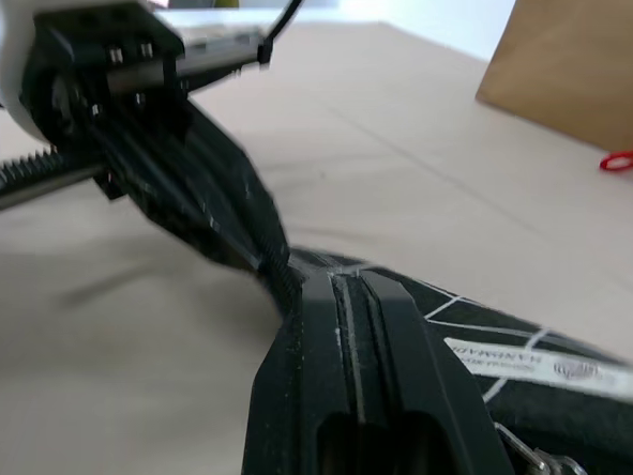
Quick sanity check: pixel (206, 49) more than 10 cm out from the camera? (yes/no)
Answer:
Yes.
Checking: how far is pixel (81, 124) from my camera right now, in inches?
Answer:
Approximately 5.5 in.
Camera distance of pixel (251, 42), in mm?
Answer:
Pixel (251, 42) sits about 170 mm away.
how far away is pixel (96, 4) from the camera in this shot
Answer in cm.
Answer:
Roughly 13.8 cm.
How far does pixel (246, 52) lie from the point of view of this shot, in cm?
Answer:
It's 16.8 cm away.
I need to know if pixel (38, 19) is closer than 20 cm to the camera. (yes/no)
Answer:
Yes.
